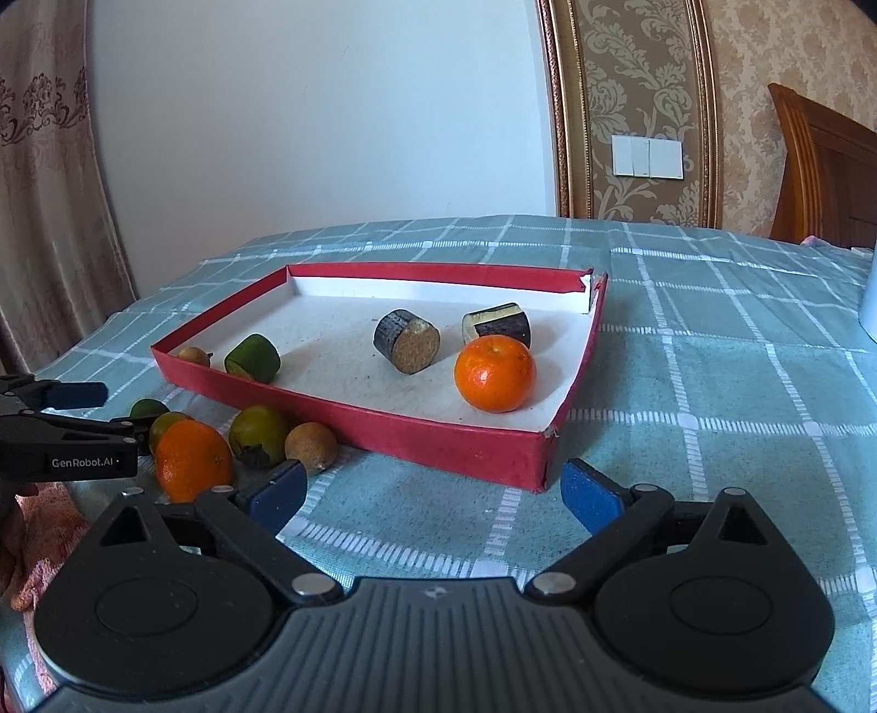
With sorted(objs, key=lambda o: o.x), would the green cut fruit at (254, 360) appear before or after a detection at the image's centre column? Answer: Before
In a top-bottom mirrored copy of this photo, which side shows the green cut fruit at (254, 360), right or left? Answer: Left
